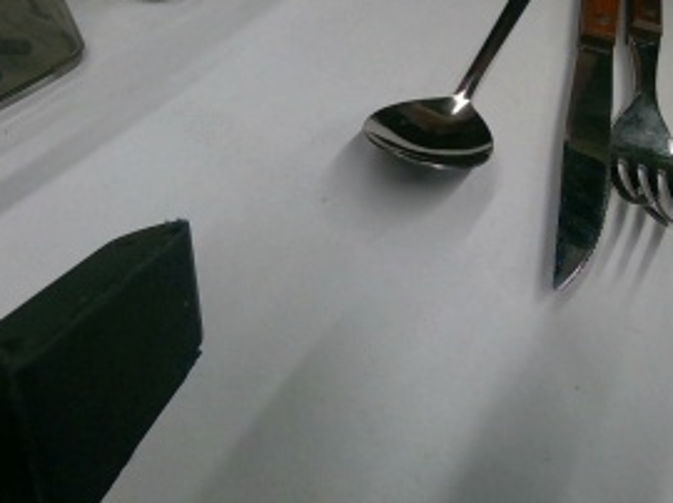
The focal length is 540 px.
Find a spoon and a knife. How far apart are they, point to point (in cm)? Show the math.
Spoon: at (429, 130), depth ≈ 15.4 cm
Knife: at (584, 168), depth ≈ 16.1 cm
Offset across the image ≈ 4.7 cm
Depth offset = 16.1 - 15.4 = 0.7 cm
Distance = √(offset across the image² + depth offset²) = √(4.7² + 0.7²) = 4.8 cm
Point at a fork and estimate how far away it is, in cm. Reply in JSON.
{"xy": [646, 185], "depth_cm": 16.3}
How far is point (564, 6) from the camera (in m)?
0.22
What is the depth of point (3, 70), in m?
0.15
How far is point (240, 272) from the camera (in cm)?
13.6
